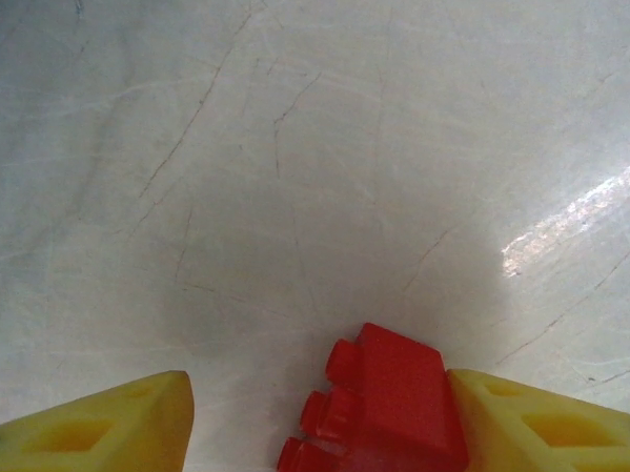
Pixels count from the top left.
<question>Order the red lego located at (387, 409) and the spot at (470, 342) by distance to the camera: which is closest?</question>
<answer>red lego located at (387, 409)</answer>
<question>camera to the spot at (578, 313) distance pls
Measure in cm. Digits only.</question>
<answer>9.3</answer>
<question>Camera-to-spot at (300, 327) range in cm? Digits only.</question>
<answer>9.7</answer>
